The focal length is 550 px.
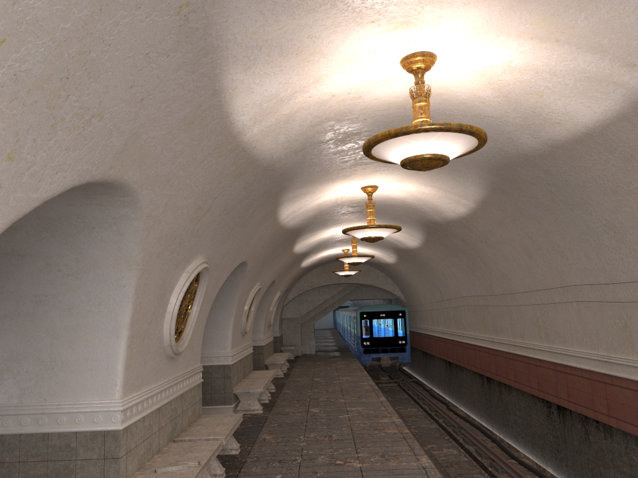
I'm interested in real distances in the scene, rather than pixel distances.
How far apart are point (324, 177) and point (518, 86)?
3563 mm

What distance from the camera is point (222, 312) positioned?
10883mm

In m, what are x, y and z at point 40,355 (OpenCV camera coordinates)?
(-2.50, 1.05, 4.97)

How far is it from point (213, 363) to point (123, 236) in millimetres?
6813

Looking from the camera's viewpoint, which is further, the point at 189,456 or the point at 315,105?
the point at 189,456

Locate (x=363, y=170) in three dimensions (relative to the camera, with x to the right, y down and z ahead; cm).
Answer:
(66, -102, 825)

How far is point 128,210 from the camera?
423 cm

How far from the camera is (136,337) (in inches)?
206

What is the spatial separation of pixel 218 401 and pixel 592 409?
21.6 feet

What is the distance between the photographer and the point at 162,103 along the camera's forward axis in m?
3.42

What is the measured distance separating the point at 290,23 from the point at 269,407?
9.35m

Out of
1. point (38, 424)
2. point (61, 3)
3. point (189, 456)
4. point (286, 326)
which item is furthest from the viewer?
point (286, 326)

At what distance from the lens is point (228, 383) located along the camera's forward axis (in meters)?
10.8

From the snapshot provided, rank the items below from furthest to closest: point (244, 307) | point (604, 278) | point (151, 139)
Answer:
point (244, 307) > point (604, 278) > point (151, 139)

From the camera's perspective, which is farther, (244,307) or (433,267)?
(433,267)

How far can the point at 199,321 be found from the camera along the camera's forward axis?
7.87m

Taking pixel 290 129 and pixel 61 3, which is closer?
pixel 61 3

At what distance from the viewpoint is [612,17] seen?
3671 mm

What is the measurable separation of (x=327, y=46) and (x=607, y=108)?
248cm

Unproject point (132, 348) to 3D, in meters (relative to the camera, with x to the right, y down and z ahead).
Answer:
(-1.74, 1.02, 5.15)

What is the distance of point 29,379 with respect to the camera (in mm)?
4959

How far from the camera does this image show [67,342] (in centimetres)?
497

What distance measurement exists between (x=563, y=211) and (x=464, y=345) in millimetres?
8554
